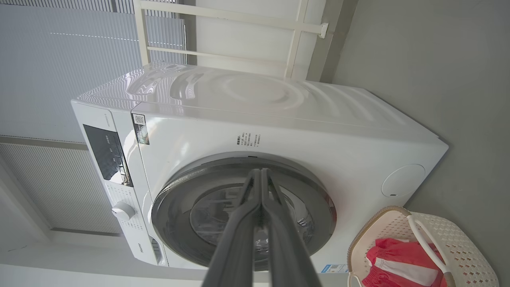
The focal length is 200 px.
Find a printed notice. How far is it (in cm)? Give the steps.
Pixel: (248, 140)
Endpoints: (237, 137), (259, 141)
Size in the image = √((259 − 237)² + (141 − 137)²) = 22 px
Physical size ≈ 4.6 cm
Distance = focal length × physical size / size in the image = 200 × 4.6 / 22 = 41.8 cm
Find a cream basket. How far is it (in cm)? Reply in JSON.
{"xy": [397, 223], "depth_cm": 46.9}
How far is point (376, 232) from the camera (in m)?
0.51
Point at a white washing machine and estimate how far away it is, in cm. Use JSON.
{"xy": [186, 124], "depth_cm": 38.4}
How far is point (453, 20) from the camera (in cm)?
42.7
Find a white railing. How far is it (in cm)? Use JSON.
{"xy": [296, 24], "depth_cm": 103.6}
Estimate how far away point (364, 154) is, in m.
0.42
